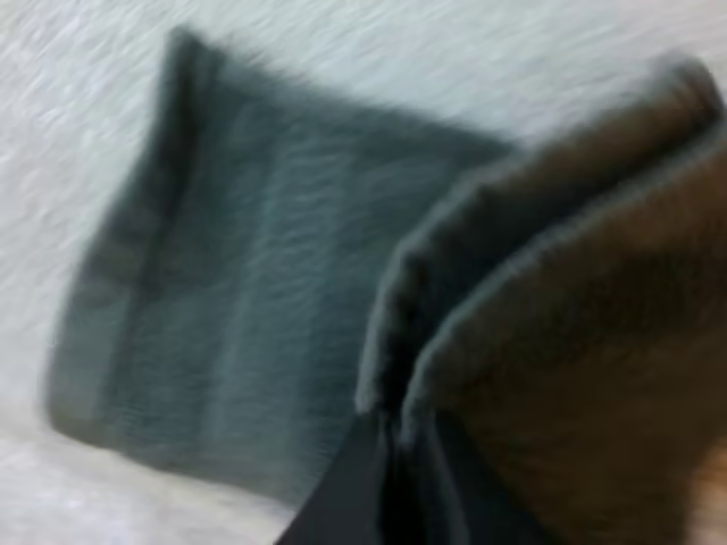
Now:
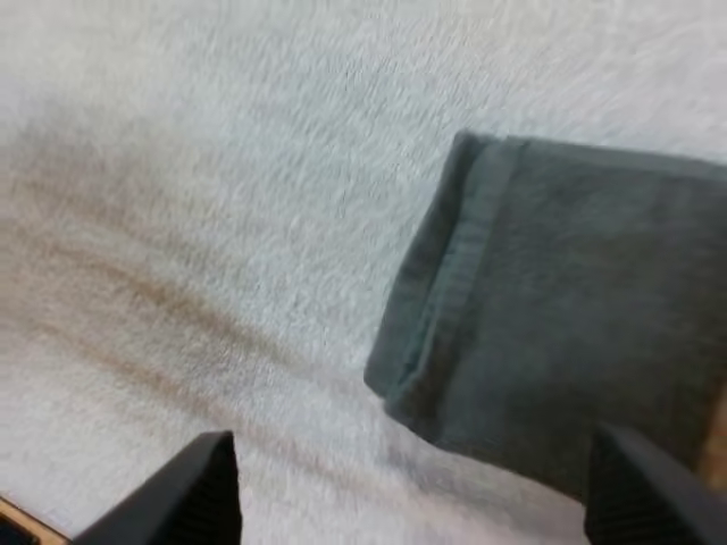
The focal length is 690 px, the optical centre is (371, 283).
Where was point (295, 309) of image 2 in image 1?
out of view
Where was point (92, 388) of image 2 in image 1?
out of view
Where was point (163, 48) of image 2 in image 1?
out of view
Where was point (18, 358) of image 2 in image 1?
out of view
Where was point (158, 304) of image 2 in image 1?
out of view
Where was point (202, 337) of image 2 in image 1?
out of view
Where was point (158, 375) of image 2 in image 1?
out of view
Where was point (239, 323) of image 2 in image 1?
out of view
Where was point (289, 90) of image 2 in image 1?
out of view
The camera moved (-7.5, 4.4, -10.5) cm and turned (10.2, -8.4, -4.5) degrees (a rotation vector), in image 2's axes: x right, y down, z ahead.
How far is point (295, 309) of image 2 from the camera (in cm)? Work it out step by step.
Same point in image 1: out of view, so can't triangulate
Depth ≈ 37.8 cm
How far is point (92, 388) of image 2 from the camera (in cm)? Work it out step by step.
Same point in image 1: out of view, so can't triangulate
Depth ≈ 42.1 cm
